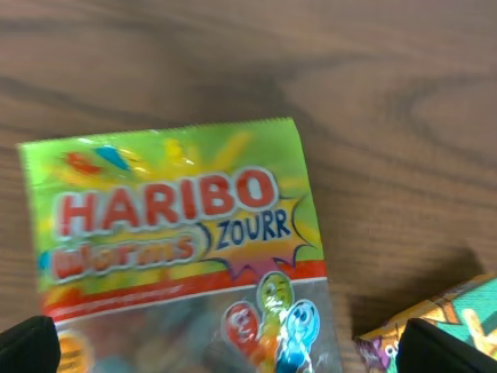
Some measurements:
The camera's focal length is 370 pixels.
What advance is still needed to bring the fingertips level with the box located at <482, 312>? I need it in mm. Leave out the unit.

61

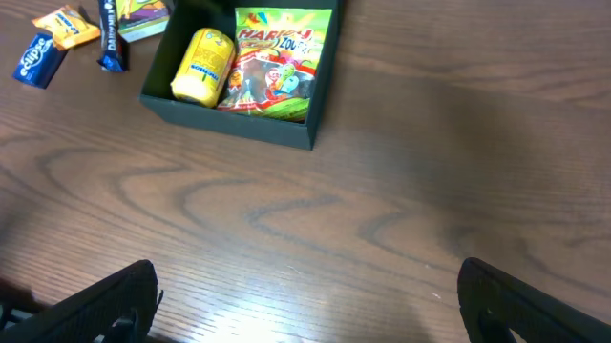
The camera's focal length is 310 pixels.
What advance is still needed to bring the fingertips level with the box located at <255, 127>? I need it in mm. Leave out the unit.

272

